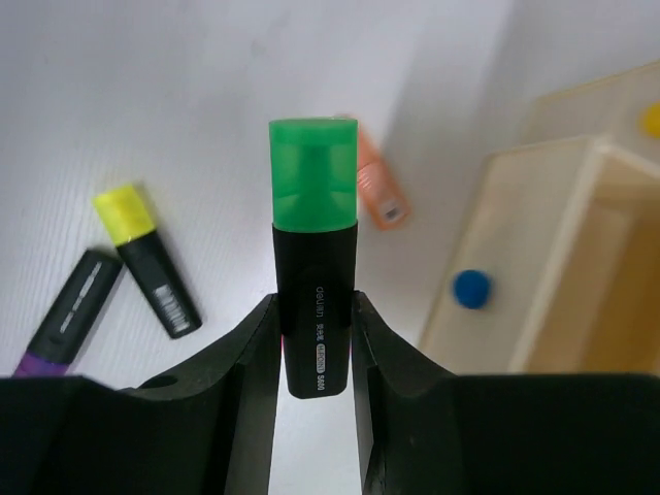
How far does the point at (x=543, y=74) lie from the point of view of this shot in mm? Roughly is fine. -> Depth: 313 mm.
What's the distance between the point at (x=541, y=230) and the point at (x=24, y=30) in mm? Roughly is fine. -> Just about 299 mm.
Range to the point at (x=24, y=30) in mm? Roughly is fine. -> It's about 234 mm away.
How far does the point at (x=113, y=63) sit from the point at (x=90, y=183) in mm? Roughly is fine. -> Roughly 75 mm.
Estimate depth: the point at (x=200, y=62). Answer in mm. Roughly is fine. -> Depth: 258 mm.
